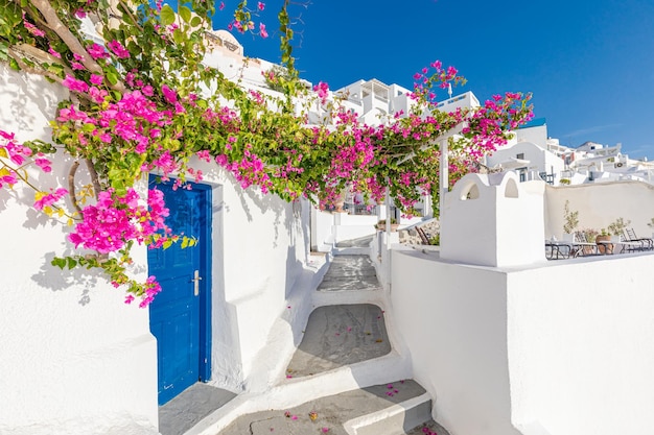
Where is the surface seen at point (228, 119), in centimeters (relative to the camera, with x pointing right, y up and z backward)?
(-121, 121, -355)

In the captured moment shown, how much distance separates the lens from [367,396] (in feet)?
13.2

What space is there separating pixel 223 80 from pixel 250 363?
3.53 meters

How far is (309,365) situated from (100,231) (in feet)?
11.5

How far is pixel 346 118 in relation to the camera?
4.94m

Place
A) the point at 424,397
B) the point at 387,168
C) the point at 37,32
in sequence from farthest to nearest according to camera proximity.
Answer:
the point at 387,168 → the point at 424,397 → the point at 37,32

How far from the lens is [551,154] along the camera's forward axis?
28.3 metres

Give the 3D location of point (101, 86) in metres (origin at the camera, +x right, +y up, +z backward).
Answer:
(-1.71, 1.00, -2.19)

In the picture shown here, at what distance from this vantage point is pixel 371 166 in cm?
537

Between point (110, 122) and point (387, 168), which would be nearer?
point (110, 122)

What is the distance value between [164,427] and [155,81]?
3549 millimetres

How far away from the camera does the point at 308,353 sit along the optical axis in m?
4.78

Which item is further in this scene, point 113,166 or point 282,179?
point 282,179

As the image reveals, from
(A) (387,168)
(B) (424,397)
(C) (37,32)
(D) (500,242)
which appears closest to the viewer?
(C) (37,32)

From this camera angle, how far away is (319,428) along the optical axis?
3.36 metres

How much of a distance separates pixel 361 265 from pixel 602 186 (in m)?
6.98

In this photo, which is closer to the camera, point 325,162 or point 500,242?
point 500,242

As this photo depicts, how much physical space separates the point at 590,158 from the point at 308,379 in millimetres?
53916

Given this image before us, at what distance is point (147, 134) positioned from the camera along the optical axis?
7.27ft

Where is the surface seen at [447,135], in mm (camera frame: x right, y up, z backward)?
(1909, 1306, -4562)

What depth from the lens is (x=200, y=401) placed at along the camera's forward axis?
3531mm

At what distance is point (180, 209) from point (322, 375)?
2959 millimetres

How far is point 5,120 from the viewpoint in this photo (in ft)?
6.45
